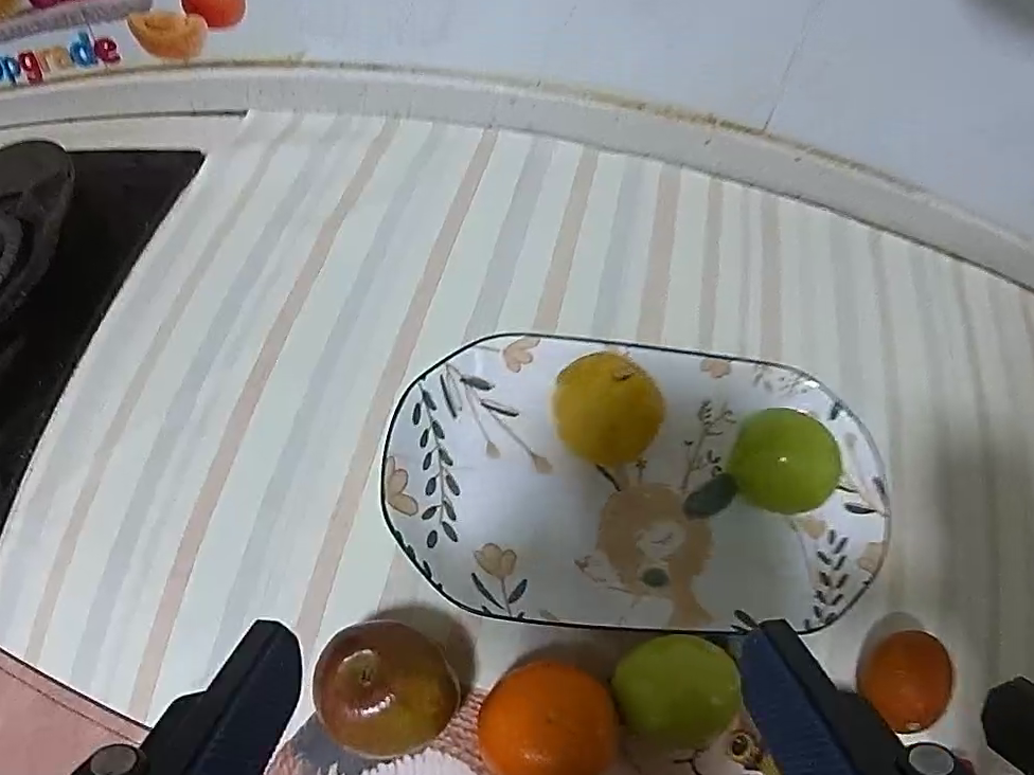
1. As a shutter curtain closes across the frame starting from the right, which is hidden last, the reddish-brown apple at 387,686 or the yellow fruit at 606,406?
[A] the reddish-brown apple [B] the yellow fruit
A
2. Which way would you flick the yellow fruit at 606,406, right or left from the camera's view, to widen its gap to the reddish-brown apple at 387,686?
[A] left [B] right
B
